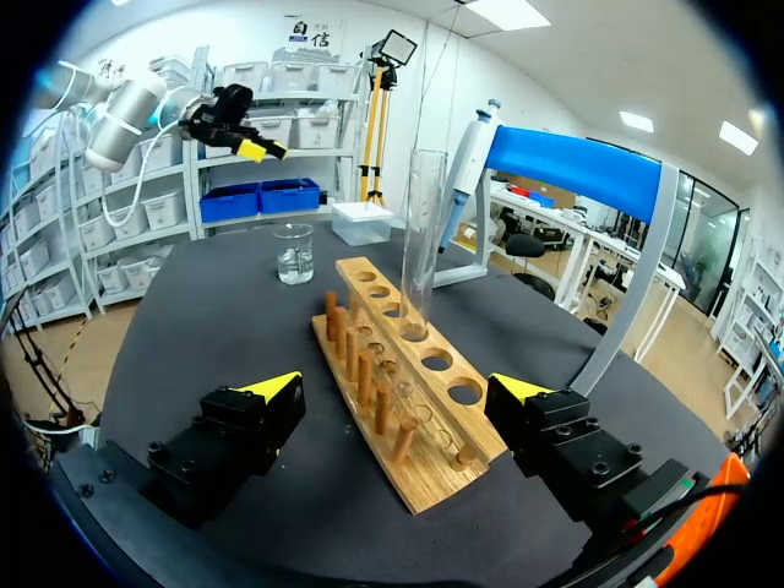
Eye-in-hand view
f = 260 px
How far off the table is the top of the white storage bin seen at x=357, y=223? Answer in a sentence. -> Measured up from the table, the highest point of the white storage bin seen at x=357, y=223 is at 68 millimeters.
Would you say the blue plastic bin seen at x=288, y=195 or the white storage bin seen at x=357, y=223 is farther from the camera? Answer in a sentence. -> Between the blue plastic bin seen at x=288, y=195 and the white storage bin seen at x=357, y=223, the greater distance from the camera belongs to the blue plastic bin.
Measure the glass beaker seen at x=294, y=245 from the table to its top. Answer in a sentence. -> The glass beaker seen at x=294, y=245 rises 81 millimeters from the table.
